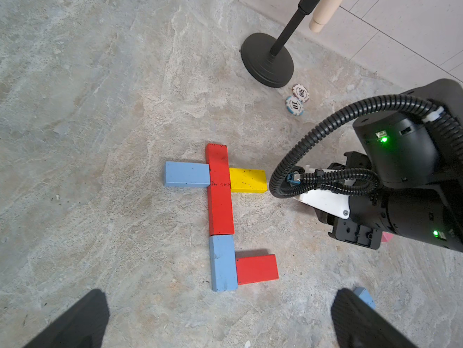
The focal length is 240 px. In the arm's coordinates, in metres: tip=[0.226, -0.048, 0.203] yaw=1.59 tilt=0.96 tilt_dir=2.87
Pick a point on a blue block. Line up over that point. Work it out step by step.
Blue block: pixel (222, 245)
Where the gripper would land: (153, 284)
Offset right in the image: about 0.077 m
Offset up in the image: about 0.040 m
Image right, in the arm's axes = (cos(yaw), sin(yaw)) = (cos(1.59), sin(1.59)) = (-0.019, 1.000)
Image up, in the arm's axes = (-sin(yaw), cos(yaw)) = (-1.000, -0.019)
Move = offset right * image right + offset up * image up = 0.077 * (-0.019, 1.000) + 0.040 * (-1.000, -0.019) = (-0.041, 0.076) m
Target = tip + move = (0.226, -0.048) + (-0.041, 0.076) = (0.185, 0.028) m
Distance to move = sqrt((-0.041)^2 + 0.076^2) = 0.086 m
Lined up before the move (within 0.02 m)? 0.086 >= 0.02, so no
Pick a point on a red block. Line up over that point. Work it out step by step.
Red block: pixel (257, 269)
Where the gripper would land: (153, 284)
Offset right in the image: about 0.126 m
Offset up in the image: about 0.015 m
Image right, in the arm's axes = (cos(yaw), sin(yaw)) = (cos(1.59), sin(1.59)) = (-0.019, 1.000)
Image up, in the arm's axes = (-sin(yaw), cos(yaw)) = (-1.000, -0.019)
Move = offset right * image right + offset up * image up = 0.126 * (-0.019, 1.000) + 0.015 * (-1.000, -0.019) = (-0.017, 0.126) m
Target = tip + move = (0.226, -0.048) + (-0.017, 0.126) = (0.209, 0.078) m
Distance to move = sqrt((-0.017)^2 + 0.126^2) = 0.127 m
Lined up before the move (within 0.02 m)? 0.127 >= 0.02, so no
